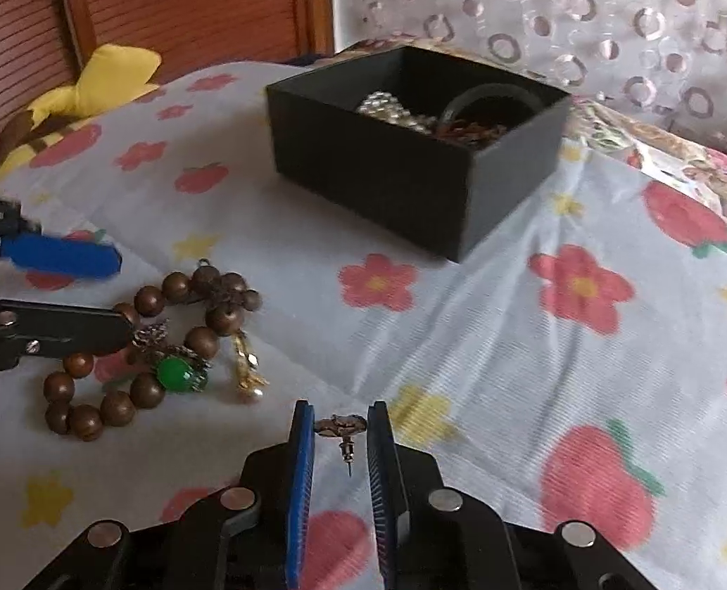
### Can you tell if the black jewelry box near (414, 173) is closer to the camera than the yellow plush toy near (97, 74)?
Yes.

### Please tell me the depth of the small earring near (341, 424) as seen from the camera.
125 mm.

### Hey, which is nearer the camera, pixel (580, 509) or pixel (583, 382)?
Pixel (580, 509).

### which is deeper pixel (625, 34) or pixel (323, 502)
Pixel (625, 34).

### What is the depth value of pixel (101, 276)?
182 mm.

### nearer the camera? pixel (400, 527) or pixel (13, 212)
Pixel (400, 527).

